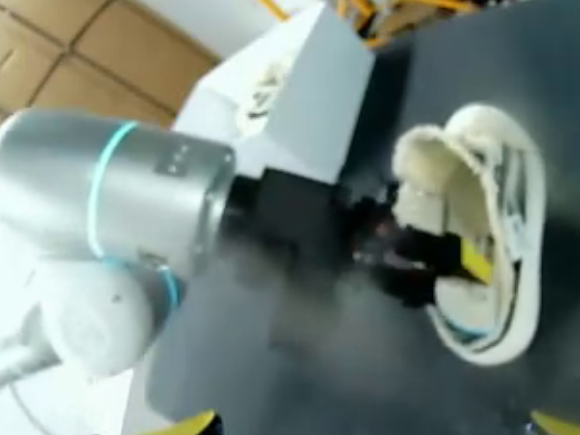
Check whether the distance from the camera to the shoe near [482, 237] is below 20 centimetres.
Nope
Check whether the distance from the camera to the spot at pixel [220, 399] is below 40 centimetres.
Nope
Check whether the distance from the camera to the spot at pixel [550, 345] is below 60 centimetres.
Yep
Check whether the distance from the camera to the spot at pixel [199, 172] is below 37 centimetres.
Yep
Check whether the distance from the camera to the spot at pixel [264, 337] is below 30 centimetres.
Nope
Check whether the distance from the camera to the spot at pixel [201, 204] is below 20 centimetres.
Nope
